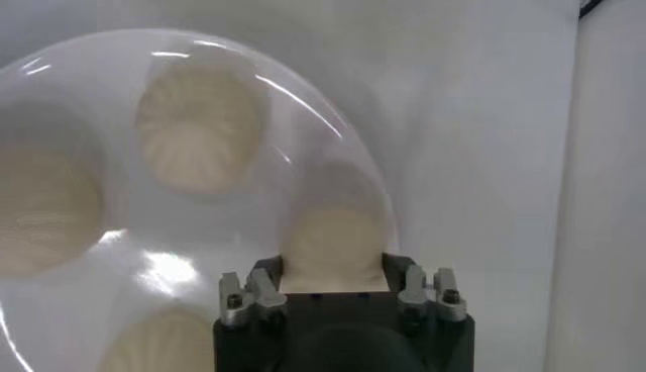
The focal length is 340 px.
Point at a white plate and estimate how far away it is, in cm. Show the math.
Position in the image: (178, 238)
Opposite edges: (96, 34), (207, 316)
Size in pixels = sqrt((207 - 96)**2 + (316 - 34)**2) = 303 px
Real size ~ 21.4 cm
Distance = focal length * real size / size in pixels = 340 * 21.4 / 303 = 24.0 cm
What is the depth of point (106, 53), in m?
0.217
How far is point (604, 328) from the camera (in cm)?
27.2
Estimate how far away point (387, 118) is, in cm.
28.4
